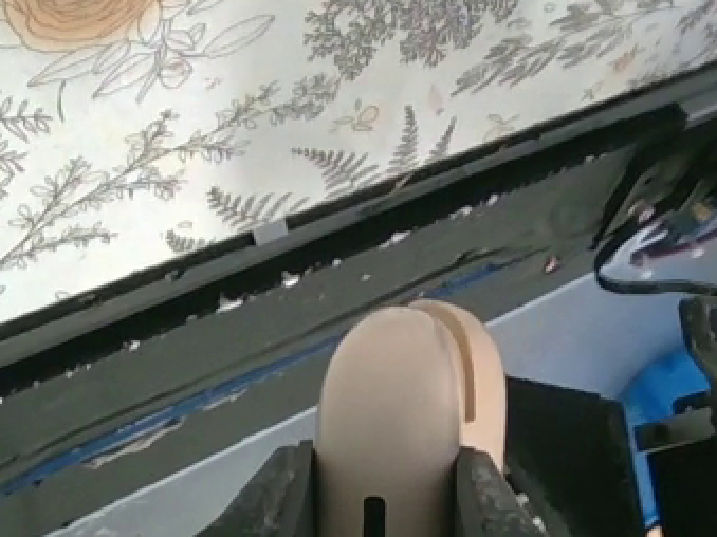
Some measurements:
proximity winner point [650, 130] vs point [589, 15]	point [589, 15]
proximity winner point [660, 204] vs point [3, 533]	point [3, 533]
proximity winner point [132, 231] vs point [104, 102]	point [104, 102]
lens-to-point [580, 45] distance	33.9 centimetres
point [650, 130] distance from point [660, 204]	7.1 centimetres
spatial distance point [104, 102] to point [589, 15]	18.0 centimetres
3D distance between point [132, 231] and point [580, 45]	17.6 centimetres
